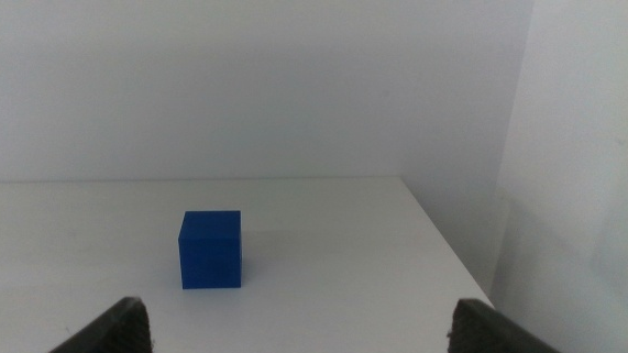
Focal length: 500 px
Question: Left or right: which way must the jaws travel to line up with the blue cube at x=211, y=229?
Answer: Left.

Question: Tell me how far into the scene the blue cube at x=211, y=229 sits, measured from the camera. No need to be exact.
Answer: 42 centimetres.

